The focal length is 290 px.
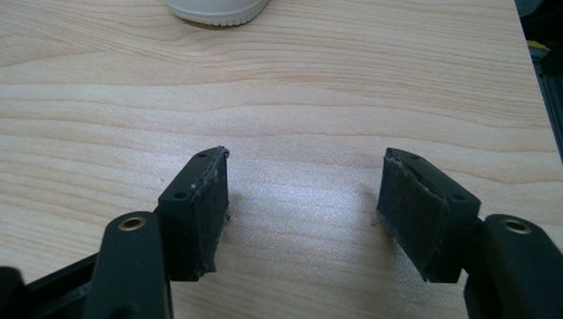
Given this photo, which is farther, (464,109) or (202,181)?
(464,109)

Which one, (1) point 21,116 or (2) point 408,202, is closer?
(2) point 408,202

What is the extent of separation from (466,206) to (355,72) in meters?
0.095

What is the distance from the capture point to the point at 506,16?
0.167 metres

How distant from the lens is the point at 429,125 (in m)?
0.128

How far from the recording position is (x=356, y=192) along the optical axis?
0.112 metres

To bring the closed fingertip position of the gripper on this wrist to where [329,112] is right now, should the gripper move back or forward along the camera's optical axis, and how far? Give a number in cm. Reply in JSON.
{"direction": "forward", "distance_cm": 1.8}

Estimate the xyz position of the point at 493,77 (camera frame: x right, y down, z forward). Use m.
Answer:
(0.106, -0.041, 0.143)

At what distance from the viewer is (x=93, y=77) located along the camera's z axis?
139mm

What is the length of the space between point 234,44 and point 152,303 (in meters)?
0.136

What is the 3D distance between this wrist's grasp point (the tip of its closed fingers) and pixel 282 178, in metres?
0.009

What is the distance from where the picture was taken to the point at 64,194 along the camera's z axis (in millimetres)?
110

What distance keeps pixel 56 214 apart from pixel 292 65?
11.8 cm

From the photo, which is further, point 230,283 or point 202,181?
point 230,283

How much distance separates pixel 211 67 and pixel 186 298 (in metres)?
0.104

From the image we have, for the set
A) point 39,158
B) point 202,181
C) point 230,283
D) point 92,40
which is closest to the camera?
point 202,181

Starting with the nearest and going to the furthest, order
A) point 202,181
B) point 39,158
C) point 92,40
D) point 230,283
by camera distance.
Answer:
1. point 202,181
2. point 230,283
3. point 39,158
4. point 92,40

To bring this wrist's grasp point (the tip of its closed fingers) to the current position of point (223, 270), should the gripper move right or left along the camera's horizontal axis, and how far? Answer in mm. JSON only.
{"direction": "left", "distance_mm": 28}

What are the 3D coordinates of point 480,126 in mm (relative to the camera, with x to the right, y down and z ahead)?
(89, -14, 128)

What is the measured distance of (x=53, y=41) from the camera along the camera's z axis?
15.1 cm

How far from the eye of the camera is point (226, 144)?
0.122 m

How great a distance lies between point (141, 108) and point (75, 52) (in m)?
0.056

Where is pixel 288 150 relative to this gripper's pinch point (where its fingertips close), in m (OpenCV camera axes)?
(-0.006, -0.010, 0.008)

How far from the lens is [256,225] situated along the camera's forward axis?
105 millimetres

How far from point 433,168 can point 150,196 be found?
0.320 ft

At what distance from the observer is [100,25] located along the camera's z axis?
15.7 cm

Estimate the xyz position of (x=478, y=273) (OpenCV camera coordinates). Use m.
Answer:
(0.043, 0.025, 0.063)
